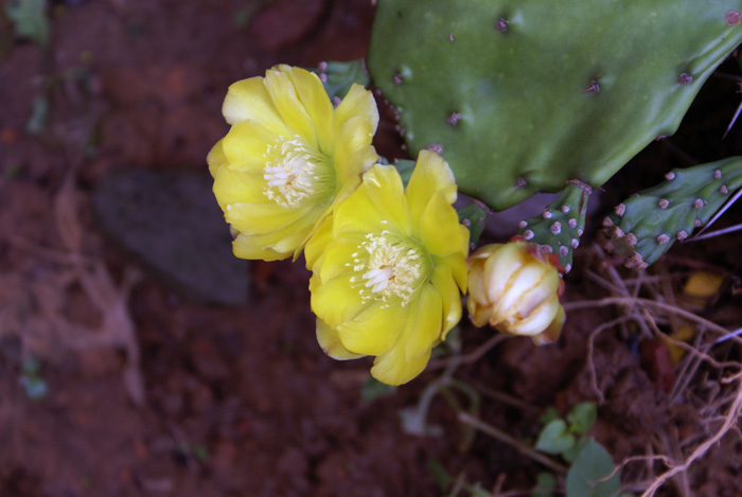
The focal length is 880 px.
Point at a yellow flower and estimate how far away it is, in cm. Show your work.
Location: (391, 269)
Edge pixels: (372, 373), (423, 151)
Size in the image = sqrt((423 - 372)^2 + (373 - 151)^2) = 228 px
Physical size ≈ 7.1 cm
Distance from the camera = focal length * physical size / size in the image = 880 * 7.1 / 228 = 27.4 cm
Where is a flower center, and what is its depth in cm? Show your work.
Location: (390, 267)
Edge pixels: (353, 254), (426, 278)
Size in the image = sqrt((426 - 353)^2 + (278 - 254)^2) = 77 px
Physical size ≈ 2.4 cm
Distance from the camera = focal length * physical size / size in the image = 880 * 2.4 / 77 = 27.4 cm
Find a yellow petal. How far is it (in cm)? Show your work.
Location: (267, 217)
Edge pixels: (225, 216), (314, 219)
Size in the image = sqrt((314 - 225)^2 + (219 - 216)^2) = 89 px
Physical size ≈ 2.9 cm
Distance from the camera = focal length * physical size / size in the image = 880 * 2.9 / 89 = 28.7 cm
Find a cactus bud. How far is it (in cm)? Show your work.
Location: (516, 290)
Edge pixels: (476, 251), (559, 333)
Size in the image = sqrt((559 - 476)^2 + (333 - 251)^2) = 117 px
Physical size ≈ 3.3 cm
Distance from the camera = focal length * physical size / size in the image = 880 * 3.3 / 117 = 24.8 cm
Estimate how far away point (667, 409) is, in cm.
34.3
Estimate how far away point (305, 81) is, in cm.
27.8
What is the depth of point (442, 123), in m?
0.294
